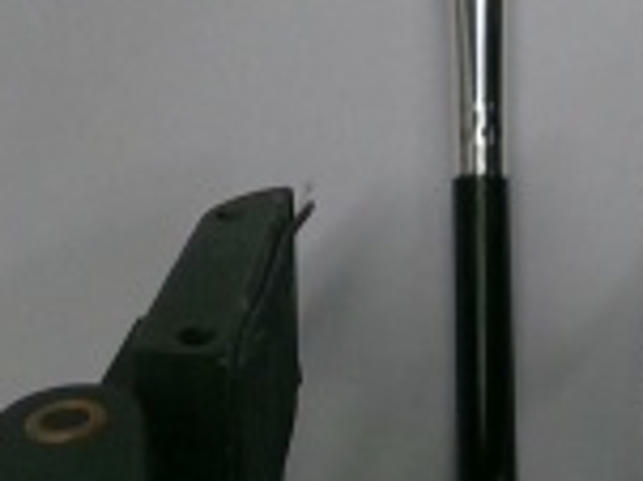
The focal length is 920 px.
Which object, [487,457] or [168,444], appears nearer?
[168,444]

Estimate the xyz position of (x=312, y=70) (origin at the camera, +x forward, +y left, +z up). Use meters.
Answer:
(0.126, 0.001, 0.023)

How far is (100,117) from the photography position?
127 millimetres

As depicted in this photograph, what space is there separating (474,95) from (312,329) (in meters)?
0.04

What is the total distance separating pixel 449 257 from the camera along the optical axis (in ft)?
0.40

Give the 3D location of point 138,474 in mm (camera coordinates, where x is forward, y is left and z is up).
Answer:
(62, 12, -15)

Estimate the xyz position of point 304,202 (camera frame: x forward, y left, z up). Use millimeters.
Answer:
(124, 2, 5)

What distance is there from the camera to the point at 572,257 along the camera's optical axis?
0.12m

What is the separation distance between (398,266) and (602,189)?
29 millimetres

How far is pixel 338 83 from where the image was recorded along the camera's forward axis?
12.6 cm

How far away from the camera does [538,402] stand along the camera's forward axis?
0.385 feet

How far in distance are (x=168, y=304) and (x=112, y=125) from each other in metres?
0.06

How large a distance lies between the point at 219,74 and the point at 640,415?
0.235ft

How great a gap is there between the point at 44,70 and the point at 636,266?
3.33 inches

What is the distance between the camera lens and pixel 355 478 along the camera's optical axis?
0.12 meters

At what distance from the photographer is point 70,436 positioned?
0.216 ft

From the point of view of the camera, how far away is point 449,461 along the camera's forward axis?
0.384 feet

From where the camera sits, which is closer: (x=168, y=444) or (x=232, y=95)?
(x=168, y=444)

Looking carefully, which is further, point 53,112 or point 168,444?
point 53,112

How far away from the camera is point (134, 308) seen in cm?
12.3
